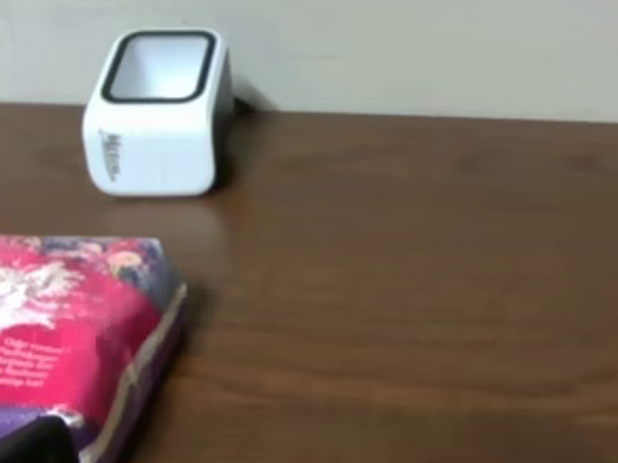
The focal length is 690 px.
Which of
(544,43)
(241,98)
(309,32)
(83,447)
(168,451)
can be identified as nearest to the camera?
(83,447)

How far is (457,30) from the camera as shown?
1.814 feet

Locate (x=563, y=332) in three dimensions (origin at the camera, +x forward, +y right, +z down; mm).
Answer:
(347, 134, 53)

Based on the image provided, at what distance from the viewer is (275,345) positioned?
36.0 centimetres

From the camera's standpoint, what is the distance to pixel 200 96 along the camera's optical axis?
48.3cm

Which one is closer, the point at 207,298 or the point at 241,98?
the point at 207,298

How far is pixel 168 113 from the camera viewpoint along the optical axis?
0.48m

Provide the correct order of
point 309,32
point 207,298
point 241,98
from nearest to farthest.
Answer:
point 207,298
point 309,32
point 241,98

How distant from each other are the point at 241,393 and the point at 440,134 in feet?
1.02

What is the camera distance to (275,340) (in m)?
0.36

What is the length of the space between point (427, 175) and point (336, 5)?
169 mm

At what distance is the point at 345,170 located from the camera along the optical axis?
52.0 cm

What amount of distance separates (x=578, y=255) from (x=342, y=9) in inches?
11.39

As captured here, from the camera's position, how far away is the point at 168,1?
1.951 ft

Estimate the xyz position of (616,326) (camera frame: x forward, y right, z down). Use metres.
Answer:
(0.346, 0.163, 0.050)

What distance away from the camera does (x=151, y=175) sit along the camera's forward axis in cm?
49.2

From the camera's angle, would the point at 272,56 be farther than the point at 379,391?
Yes

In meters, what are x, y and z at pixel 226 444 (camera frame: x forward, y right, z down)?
(0.309, -0.035, 0.093)

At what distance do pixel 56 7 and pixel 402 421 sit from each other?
487 mm

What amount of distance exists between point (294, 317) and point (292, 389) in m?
0.06

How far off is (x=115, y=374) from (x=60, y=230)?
0.686ft

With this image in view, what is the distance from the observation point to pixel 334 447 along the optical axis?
0.985 feet

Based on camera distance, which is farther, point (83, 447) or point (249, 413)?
point (249, 413)
